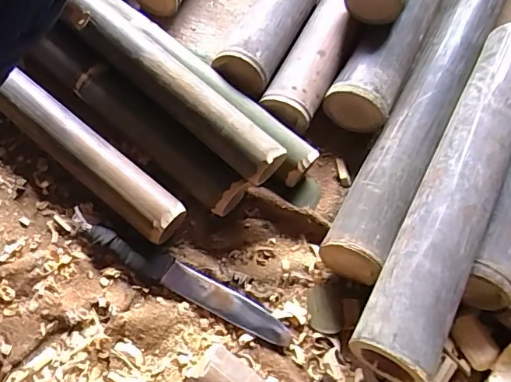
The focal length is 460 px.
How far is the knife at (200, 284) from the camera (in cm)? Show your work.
Edge pixels: (87, 234), (290, 334)
True size across the view ≈ 26.3 cm
Size in the image = √((290 - 87)² + (334 - 234)²) = 226 px
Distance from the camera = focal length · true size / size in the image = 460 · 26.3 / 226 = 53.5 cm
